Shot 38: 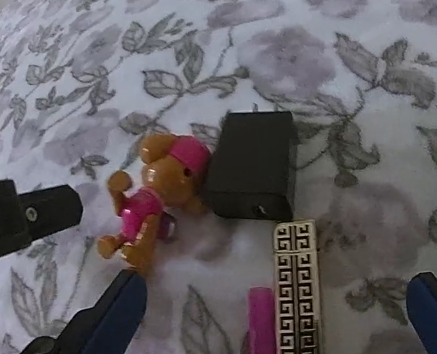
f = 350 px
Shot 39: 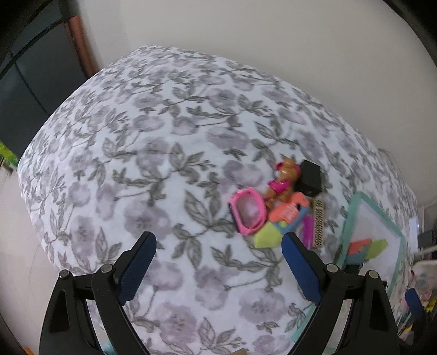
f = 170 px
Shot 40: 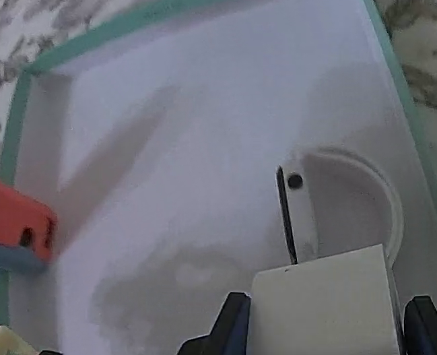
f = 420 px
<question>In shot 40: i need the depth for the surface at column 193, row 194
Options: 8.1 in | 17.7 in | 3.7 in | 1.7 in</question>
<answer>8.1 in</answer>
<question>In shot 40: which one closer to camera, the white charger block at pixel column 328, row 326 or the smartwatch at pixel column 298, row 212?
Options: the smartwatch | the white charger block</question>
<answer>the white charger block</answer>
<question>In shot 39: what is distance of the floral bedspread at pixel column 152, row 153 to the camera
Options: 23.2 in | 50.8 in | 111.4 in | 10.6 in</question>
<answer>10.6 in</answer>
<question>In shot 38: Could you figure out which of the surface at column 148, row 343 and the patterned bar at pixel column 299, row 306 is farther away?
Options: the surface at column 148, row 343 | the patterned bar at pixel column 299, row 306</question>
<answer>the surface at column 148, row 343</answer>
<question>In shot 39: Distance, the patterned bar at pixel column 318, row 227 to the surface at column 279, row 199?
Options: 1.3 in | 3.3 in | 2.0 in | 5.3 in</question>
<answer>3.3 in</answer>
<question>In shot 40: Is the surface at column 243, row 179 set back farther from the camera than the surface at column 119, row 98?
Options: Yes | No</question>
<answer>No</answer>
